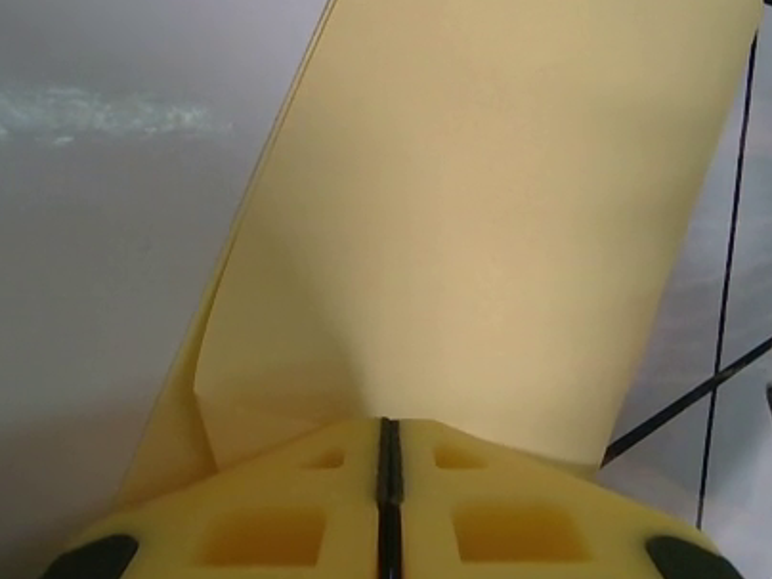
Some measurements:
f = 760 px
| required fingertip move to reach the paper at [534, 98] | 2.2 cm to the right, then 3.2 cm up, then 4.0 cm forward |
